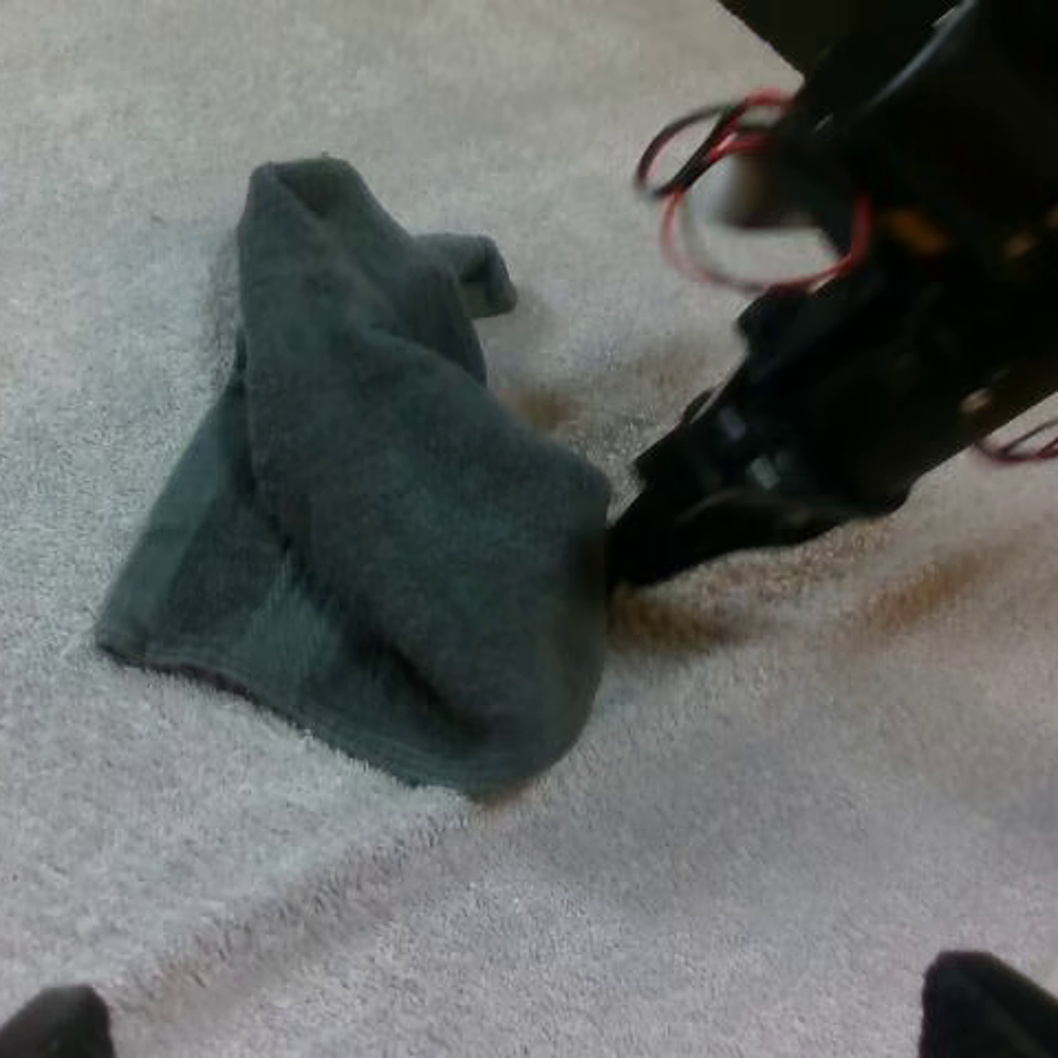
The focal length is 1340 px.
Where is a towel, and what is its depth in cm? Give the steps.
Position in the image: (371, 552)
Edge pixels: (209, 414), (603, 549)
Apparent size = sqrt((603 - 209)^2 + (549 - 414)^2) = 416 px
Physical size: about 13.4 cm
Depth = focal length * physical size / apparent size = 1340 * 13.4 / 416 = 43.2 cm
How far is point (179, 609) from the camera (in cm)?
39.2
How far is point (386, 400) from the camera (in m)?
0.41
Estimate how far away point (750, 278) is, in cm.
57.1
